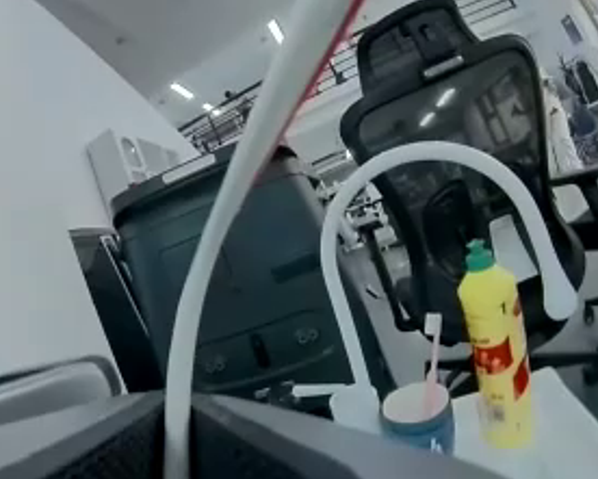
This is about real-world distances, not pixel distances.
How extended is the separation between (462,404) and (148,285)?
0.690m

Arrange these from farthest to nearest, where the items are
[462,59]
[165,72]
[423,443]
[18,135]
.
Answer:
[165,72] > [462,59] > [18,135] > [423,443]

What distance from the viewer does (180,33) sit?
474.8cm

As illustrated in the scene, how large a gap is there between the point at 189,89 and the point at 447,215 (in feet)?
20.127

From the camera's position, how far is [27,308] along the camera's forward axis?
409mm

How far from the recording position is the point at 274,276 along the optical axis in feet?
2.486

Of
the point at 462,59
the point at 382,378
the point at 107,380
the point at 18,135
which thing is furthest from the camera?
the point at 382,378

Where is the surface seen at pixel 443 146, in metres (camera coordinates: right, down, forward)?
(0.122, -0.075, 0.276)

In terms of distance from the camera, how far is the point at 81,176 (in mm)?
1738

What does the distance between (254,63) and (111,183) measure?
197.52 inches

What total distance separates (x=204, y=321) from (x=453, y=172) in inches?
26.78

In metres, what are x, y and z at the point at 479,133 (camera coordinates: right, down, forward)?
(0.413, -0.229, 0.727)

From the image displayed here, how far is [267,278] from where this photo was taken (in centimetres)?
75.5

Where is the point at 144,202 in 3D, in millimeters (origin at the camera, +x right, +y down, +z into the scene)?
(-357, -89, 703)

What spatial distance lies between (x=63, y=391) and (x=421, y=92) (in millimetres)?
812

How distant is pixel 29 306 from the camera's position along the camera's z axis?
1.359ft

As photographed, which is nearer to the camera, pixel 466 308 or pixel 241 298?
pixel 466 308

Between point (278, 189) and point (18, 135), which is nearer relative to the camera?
point (18, 135)

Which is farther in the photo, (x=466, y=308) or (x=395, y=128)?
(x=395, y=128)

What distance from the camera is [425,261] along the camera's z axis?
0.872 meters

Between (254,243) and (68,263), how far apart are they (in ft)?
1.346

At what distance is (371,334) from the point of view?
0.825 meters

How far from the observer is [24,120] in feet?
1.654
